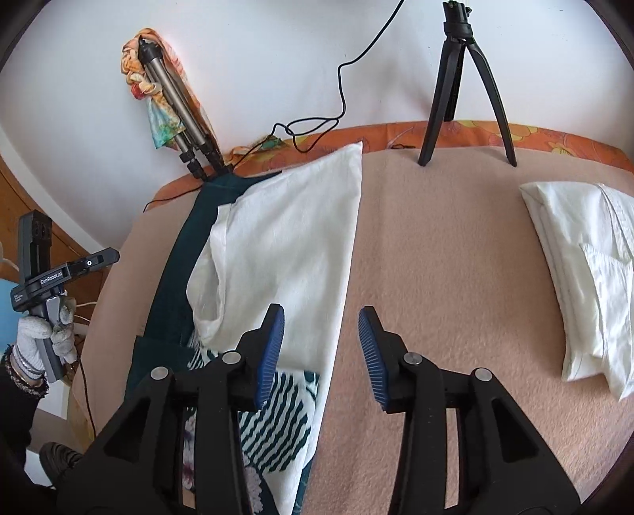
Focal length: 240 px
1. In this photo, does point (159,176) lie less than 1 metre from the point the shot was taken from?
Yes
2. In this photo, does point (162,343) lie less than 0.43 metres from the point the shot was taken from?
Yes
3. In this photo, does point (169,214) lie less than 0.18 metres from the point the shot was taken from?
No
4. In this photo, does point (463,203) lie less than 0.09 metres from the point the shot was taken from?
No
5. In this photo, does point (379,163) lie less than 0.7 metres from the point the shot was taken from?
Yes
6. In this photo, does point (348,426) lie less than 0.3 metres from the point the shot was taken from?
Yes
